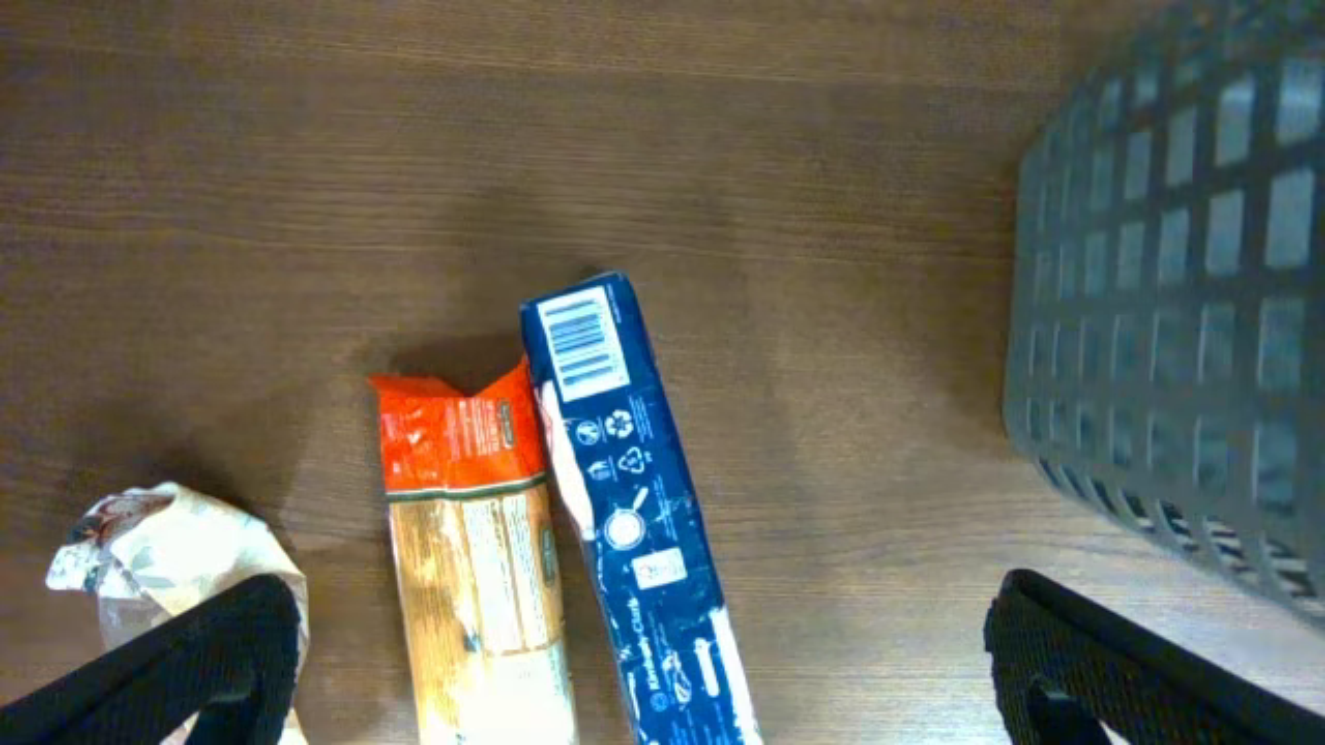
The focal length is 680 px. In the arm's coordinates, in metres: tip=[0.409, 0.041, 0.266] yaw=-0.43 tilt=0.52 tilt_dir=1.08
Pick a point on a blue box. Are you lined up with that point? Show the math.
Blue box: at (613, 443)
Going straight down, the gripper lands at: (647, 480)
Offset right in the image ≈ -0.015 m
Offset up in the image ≈ 0.015 m
Image right, in the arm's axes = (cos(yaw), sin(yaw)) = (cos(-0.43), sin(-0.43)) = (0.909, -0.417)
Image up, in the arm's axes = (-sin(yaw), cos(yaw)) = (0.417, 0.909)
Move = offset right × image right + offset up × image up = -0.015 × (0.909, -0.417) + 0.015 × (0.417, 0.909) = (-0.007, 0.020) m
Goal = tip + move = (0.409, 0.041) + (-0.007, 0.020) = (0.402, 0.061) m
Length of the move = √((-0.007)² + 0.020²) = 0.021 m
Lined up (within 0.02 m)? 0.021 ≥ 0.02, so no
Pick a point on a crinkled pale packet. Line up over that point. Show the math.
Crinkled pale packet: at (162, 547)
Going straight down, the gripper lands at: (647, 480)
Offset right in the image ≈ -0.220 m
Offset up in the image ≈ -0.033 m
Image right, in the arm's axes = (cos(yaw), sin(yaw)) = (cos(-0.43), sin(-0.43)) = (0.909, -0.417)
Image up, in the arm's axes = (-sin(yaw), cos(yaw)) = (0.417, 0.909)
Move = offset right × image right + offset up × image up = -0.220 × (0.909, -0.417) + (-0.033) × (0.417, 0.909) = (-0.214, 0.062) m
Goal = tip + move = (0.409, 0.041) + (-0.214, 0.062) = (0.195, 0.103) m
Length of the move = √((-0.214)² + 0.062²) = 0.223 m
Lined up already (within 0.02 m)? 0.223 ≥ 0.02, so no
